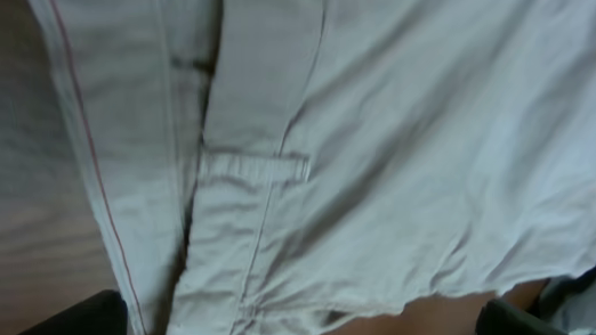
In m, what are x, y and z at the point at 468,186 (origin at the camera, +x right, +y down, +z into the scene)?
(0.135, 0.015, 0.290)

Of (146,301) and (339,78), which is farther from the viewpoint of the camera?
(146,301)

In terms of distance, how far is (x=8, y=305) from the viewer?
186 mm

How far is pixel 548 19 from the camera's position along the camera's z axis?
0.22 meters

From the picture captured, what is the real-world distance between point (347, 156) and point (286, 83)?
0.06 metres

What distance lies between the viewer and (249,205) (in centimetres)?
21.2

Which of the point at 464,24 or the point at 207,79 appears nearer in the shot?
the point at 207,79

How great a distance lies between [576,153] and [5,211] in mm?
408

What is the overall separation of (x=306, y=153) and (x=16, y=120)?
0.13 metres

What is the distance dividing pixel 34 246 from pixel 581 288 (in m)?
0.63

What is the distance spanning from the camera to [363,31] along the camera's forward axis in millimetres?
179

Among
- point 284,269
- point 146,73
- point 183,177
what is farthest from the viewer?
point 284,269

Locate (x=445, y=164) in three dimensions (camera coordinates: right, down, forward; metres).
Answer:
(0.105, -0.002, 0.262)

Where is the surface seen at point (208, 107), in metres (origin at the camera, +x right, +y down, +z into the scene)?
(-0.040, -0.027, 0.169)

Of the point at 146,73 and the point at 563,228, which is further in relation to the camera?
the point at 563,228

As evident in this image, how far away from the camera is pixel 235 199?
206 mm

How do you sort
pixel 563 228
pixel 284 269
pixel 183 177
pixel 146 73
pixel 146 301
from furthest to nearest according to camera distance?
pixel 563 228 > pixel 284 269 > pixel 146 301 > pixel 183 177 > pixel 146 73

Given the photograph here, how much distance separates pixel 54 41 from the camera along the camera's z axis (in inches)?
5.24

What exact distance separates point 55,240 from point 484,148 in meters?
0.28

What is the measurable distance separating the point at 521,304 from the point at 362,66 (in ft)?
1.65

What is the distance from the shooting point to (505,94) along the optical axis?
0.24 metres

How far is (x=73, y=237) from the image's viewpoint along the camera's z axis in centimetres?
17.9

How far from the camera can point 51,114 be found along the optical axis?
0.15 metres
